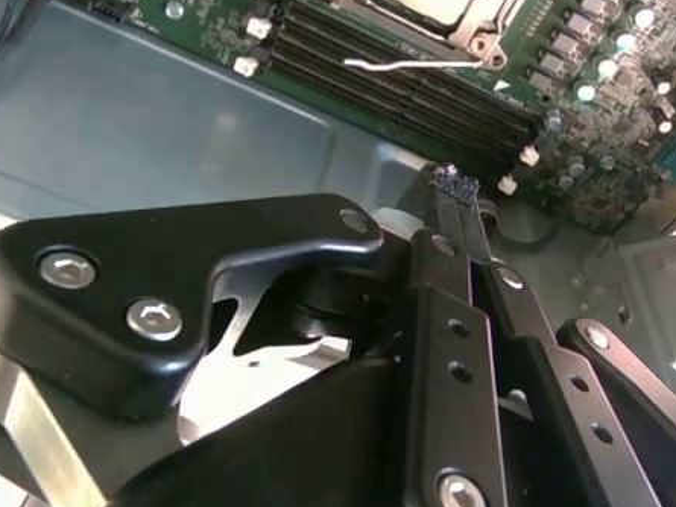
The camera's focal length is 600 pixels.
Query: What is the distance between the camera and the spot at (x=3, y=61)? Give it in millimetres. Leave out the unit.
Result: 242
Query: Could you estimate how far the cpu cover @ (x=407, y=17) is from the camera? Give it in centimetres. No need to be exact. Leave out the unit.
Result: 27
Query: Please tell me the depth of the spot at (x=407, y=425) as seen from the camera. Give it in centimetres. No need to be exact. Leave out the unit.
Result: 7
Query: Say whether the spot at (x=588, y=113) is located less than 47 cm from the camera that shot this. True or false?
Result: true
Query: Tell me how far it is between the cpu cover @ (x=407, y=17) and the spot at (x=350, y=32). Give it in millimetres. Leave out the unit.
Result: 28
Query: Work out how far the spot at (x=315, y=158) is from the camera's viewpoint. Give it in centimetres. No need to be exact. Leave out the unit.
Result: 28
